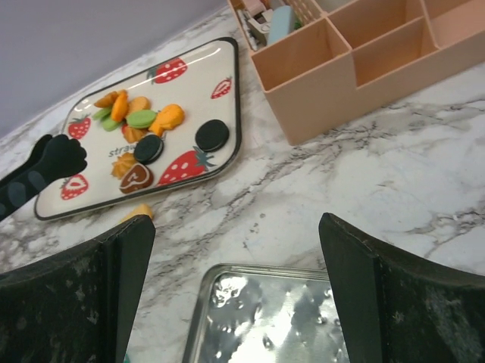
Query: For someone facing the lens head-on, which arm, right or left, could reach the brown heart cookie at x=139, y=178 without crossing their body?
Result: right
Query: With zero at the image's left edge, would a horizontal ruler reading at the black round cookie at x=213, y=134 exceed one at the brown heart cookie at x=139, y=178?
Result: yes
